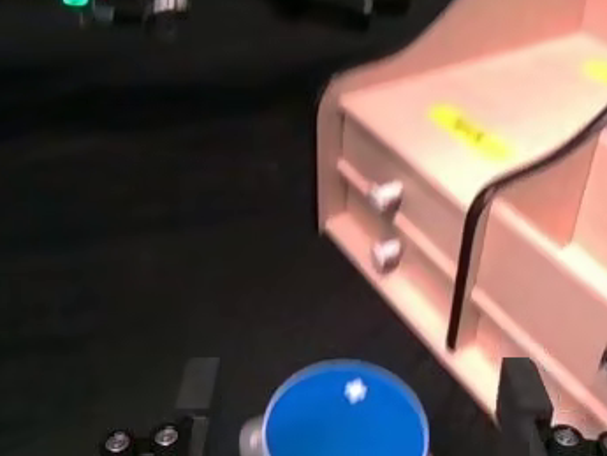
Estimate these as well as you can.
**Question:** Could you estimate how far the spot at pixel (345, 247) is from the camera? (Unit: cm)
**Answer:** 37.8 centimetres or so.

**Question:** How far away does the spot at pixel (345, 321) sit from the point where this was shot? (Unit: cm)
**Answer:** The camera is 34.2 centimetres from the spot at pixel (345, 321).

**Question:** what depth is the spot at pixel (456, 312) at
(Unit: cm)
**Answer:** Depth: 30.1 centimetres.

**Question:** Compute the depth of the spot at pixel (287, 418) in camera coordinates. (Unit: cm)
**Answer:** That's 23.4 centimetres.

**Question:** does the spot at pixel (146, 192) exceed 20 centimetres in distance from the camera
**Answer:** yes

